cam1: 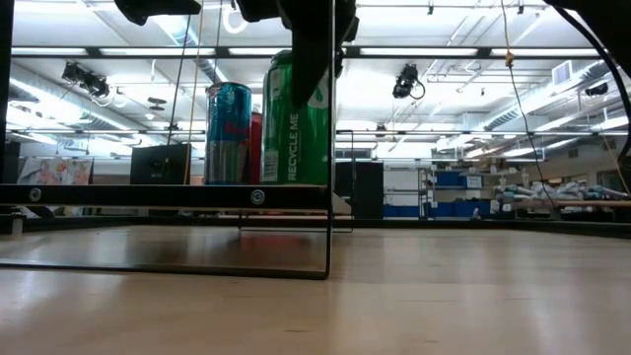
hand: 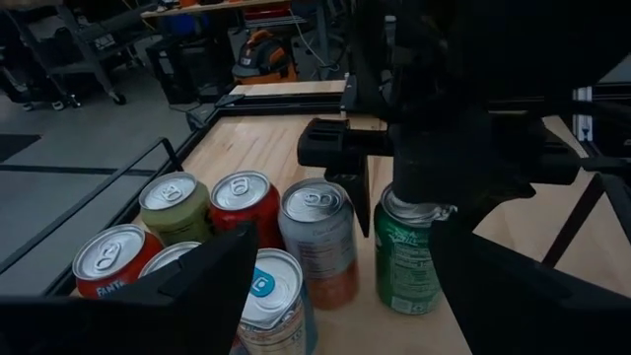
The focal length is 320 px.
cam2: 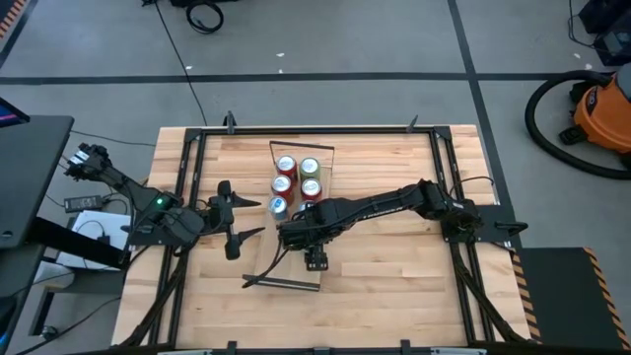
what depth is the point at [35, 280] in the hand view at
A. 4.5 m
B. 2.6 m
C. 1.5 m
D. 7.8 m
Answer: C
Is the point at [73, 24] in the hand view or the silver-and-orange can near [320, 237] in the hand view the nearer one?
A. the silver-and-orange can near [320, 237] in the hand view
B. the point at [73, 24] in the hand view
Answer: A
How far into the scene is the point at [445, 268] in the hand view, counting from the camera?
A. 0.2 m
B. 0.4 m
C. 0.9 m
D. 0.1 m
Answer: D
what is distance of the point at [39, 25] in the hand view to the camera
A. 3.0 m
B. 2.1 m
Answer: A
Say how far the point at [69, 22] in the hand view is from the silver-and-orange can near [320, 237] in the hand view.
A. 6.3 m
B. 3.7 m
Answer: B
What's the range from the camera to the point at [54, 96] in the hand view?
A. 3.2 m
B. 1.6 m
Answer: A
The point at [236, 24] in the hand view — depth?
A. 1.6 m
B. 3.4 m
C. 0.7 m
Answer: B
